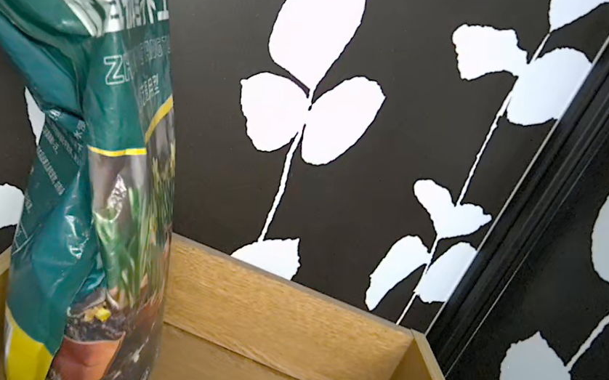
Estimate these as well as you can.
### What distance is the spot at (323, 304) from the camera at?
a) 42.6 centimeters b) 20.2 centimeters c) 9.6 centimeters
a) 42.6 centimeters

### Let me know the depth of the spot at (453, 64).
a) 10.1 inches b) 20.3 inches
b) 20.3 inches

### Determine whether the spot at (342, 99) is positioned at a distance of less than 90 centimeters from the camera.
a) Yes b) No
a) Yes

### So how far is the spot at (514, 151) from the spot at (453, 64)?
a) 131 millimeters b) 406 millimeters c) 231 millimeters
a) 131 millimeters

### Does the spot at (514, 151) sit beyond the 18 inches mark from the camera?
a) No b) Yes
b) Yes

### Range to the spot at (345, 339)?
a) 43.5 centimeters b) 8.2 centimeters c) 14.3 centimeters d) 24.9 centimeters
a) 43.5 centimeters

